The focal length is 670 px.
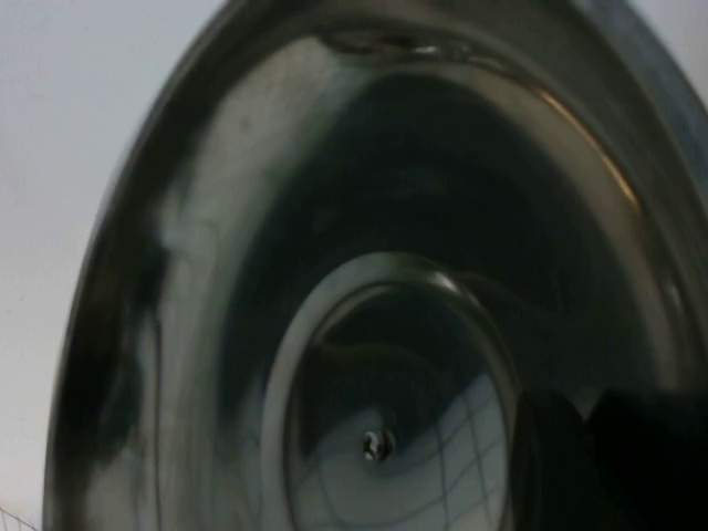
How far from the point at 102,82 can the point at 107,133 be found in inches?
1.66

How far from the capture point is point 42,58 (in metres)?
0.500

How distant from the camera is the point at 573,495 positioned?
0.079 metres

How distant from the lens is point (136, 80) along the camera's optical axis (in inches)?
21.40

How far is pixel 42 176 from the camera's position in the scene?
550mm

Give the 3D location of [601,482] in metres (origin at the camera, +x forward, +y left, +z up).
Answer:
(0.082, -0.031, -0.025)

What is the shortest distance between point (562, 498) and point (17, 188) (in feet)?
1.835

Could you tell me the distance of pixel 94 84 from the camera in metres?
0.531

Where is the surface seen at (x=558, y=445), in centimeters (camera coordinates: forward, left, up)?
(9.1, -2.8, -2.3)

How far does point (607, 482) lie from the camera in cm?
8.2

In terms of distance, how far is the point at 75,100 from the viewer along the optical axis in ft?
1.744

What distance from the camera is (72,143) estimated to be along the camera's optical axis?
54.8 centimetres

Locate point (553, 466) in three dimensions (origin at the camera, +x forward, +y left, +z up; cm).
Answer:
(8.6, -2.6, -2.5)

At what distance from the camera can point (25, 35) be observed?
1.585ft
